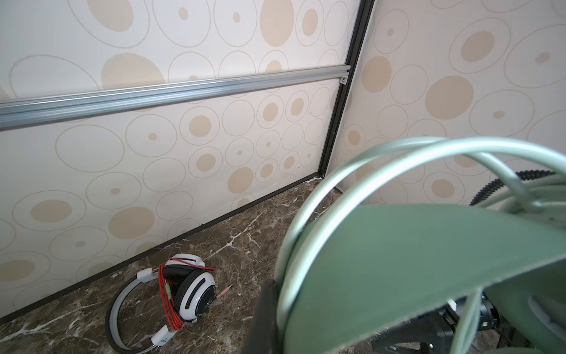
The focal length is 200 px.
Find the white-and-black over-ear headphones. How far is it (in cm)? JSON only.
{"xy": [183, 277], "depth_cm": 47.1}
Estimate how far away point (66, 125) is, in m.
0.366
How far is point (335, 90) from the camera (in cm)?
75.4
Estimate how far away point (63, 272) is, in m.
0.500
